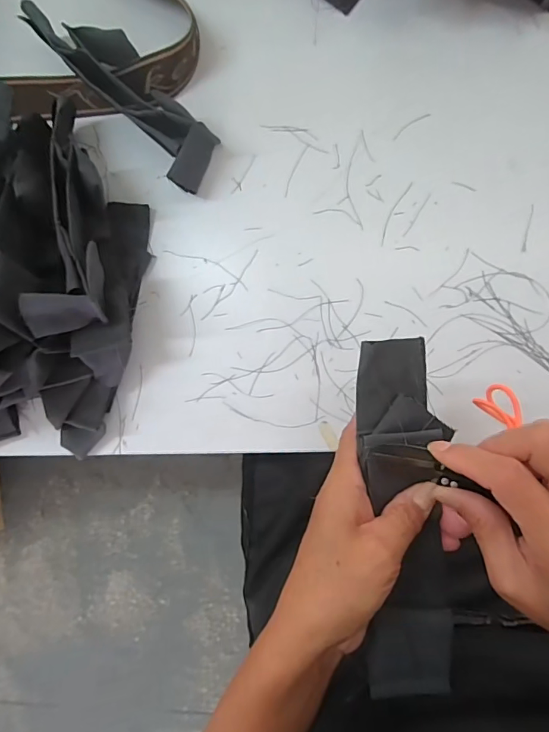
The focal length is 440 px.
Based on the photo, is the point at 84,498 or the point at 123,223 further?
the point at 84,498

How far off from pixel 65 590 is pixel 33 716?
466 mm

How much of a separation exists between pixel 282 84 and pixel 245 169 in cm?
8.1

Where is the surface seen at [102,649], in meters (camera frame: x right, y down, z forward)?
(-0.499, 0.821, 1.328)

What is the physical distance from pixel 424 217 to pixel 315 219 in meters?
0.090

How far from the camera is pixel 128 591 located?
4.206 ft

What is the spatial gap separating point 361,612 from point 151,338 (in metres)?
0.274

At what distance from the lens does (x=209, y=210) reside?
38.8 cm

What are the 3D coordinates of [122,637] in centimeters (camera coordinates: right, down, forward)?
(-43.1, 77.1, 129.9)

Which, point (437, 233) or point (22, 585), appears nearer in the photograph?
point (437, 233)

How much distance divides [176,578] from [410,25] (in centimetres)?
130.6

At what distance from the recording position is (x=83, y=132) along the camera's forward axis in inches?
15.89

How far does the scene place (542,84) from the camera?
339mm

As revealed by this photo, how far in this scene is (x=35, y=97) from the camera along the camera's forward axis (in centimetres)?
40.1

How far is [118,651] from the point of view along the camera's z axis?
131.3 centimetres

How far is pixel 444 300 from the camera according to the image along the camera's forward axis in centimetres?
35.5

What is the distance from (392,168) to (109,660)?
1.515m

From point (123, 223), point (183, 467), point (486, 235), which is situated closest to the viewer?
point (486, 235)

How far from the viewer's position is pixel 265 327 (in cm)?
38.0

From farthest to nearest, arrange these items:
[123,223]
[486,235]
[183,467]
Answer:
[183,467] → [123,223] → [486,235]

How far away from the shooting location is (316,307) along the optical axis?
372mm

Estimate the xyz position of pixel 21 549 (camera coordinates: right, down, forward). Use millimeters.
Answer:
(-756, 546, 1362)

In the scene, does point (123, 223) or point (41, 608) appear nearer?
point (123, 223)
